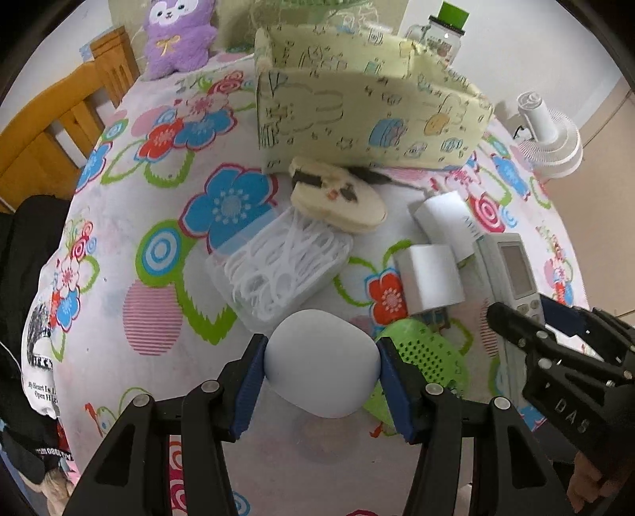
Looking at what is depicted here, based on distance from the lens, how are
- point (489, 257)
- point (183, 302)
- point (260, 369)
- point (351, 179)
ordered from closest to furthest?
point (260, 369) → point (489, 257) → point (183, 302) → point (351, 179)

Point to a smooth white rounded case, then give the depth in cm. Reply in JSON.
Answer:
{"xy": [320, 363], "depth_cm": 10.0}

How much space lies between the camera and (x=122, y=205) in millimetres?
167

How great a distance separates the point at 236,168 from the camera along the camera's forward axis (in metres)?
0.19

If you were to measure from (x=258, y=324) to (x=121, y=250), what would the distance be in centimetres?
13.8

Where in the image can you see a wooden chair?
[52, 131]

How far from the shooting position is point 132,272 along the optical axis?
0.496ft

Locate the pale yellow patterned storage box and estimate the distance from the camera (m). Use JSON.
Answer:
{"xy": [357, 115], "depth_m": 0.139}

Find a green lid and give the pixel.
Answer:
[453, 15]

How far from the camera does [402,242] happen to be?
0.610ft

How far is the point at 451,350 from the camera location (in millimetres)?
154

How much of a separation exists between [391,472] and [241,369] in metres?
0.14

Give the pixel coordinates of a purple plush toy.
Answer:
(178, 35)

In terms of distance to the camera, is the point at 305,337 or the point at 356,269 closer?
the point at 305,337

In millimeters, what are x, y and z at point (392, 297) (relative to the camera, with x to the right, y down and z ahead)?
(53, 14, 171)

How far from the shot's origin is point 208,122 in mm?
208

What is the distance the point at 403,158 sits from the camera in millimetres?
188

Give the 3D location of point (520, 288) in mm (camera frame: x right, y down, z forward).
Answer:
(131, 7, 120)

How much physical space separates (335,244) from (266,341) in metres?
0.08

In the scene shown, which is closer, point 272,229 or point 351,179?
point 272,229

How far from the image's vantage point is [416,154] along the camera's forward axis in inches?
7.24

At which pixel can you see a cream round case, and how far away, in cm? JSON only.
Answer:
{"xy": [337, 195], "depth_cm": 15.6}

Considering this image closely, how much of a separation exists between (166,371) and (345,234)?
0.16 metres
